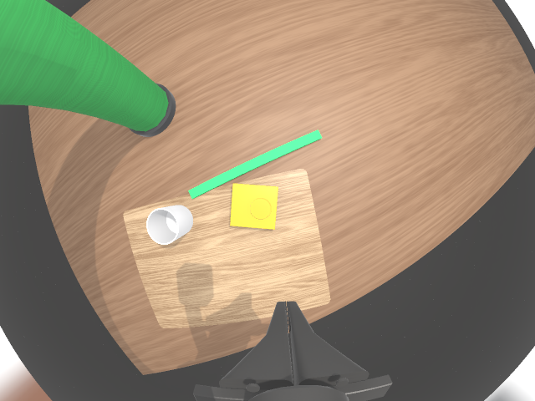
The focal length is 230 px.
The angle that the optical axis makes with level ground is 87°.
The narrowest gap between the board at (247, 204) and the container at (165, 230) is 6 cm.
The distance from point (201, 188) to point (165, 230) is 9 cm.
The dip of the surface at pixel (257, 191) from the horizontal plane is 0°.
